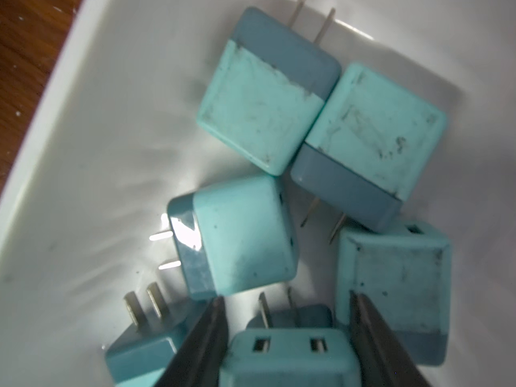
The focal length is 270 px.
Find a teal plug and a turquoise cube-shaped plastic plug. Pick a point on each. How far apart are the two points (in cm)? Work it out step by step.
Teal plug: at (230, 231), depth: about 9.9 cm
Turquoise cube-shaped plastic plug: at (396, 265), depth: about 9.3 cm
Offset across the image: about 5.8 cm
Depth offset = 9.9 - 9.3 = 0.6 cm
Distance = sqrt(offset across the image^2 + depth offset^2) = sqrt(5.8^2 + 0.6^2) = 5.8 cm
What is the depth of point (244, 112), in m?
0.094
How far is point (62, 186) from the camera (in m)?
0.077
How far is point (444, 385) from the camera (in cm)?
13.0
